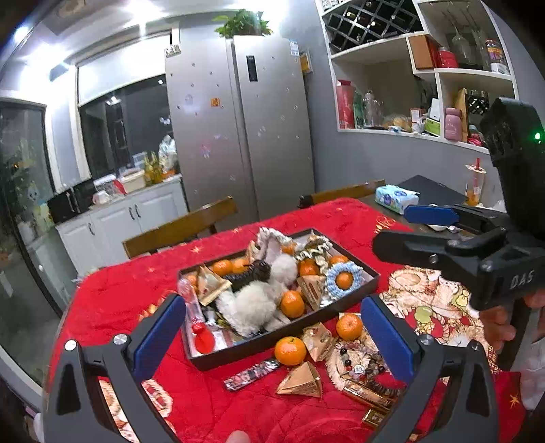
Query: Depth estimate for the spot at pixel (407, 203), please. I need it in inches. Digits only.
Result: 23
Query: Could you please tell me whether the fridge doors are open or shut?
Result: They are shut.
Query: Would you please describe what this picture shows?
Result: A gripper with blue-tipped jaws reaches over a red-covered table with a dark tray of oranges, fluffy items and packets, in a kitchen with a large grey fridge and open shelves.
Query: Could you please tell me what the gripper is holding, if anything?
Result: The gripper isn't holding anything.
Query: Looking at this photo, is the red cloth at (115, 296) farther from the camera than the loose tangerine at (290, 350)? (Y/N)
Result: Y.
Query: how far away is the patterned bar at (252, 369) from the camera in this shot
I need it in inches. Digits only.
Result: 9
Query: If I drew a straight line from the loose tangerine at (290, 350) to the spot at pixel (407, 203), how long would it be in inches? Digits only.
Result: 23
